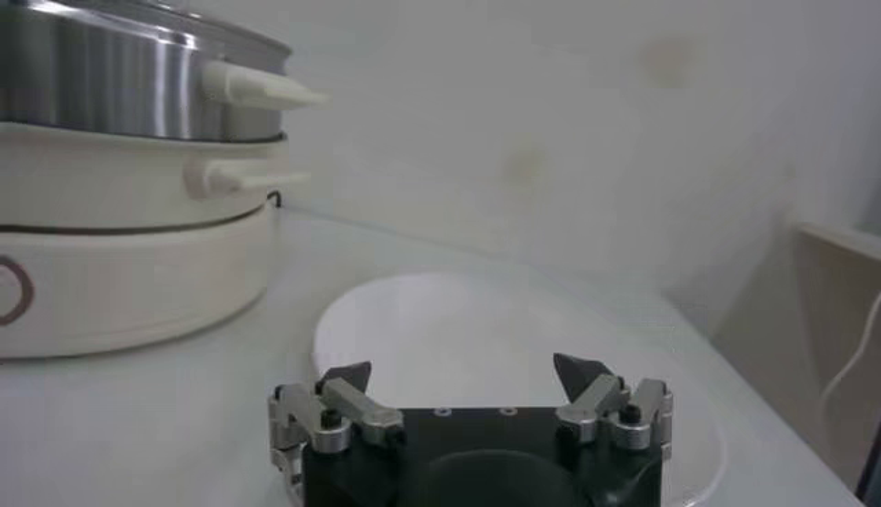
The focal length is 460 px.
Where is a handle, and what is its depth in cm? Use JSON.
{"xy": [237, 84], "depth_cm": 27.7}
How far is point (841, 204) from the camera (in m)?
0.623
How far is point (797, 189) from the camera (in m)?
0.625
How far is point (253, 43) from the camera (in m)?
0.314
